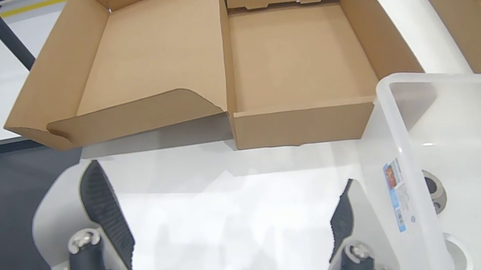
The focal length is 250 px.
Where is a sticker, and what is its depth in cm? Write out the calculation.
Position in the image: (399, 194)
Edge pixels: (390, 162), (406, 223)
Apparent size = √((406 - 390)² + (223 - 162)²) = 63 px
Physical size ≈ 5.1 cm
Distance = focal length × physical size / apparent size = 250 × 5.1 / 63 = 20.2 cm
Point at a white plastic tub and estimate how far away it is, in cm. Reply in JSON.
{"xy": [476, 131], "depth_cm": 26.0}
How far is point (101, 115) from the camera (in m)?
0.24
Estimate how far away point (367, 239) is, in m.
0.09
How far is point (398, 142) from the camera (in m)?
0.19
